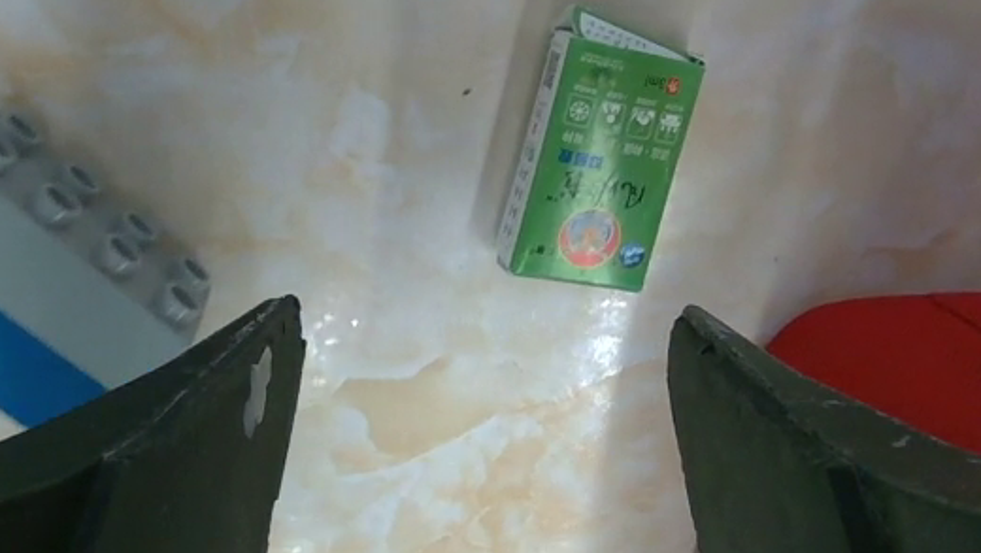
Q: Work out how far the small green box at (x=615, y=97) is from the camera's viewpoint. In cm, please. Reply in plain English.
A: Seen from the camera, the small green box at (x=615, y=97) lies at a depth of 18.2 centimetres.
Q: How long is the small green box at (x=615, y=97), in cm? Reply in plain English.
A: A ruler laid along the small green box at (x=615, y=97) would read about 5.9 centimetres.
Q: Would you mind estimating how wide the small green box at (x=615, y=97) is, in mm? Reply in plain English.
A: The breadth of the small green box at (x=615, y=97) is about 36 millimetres.
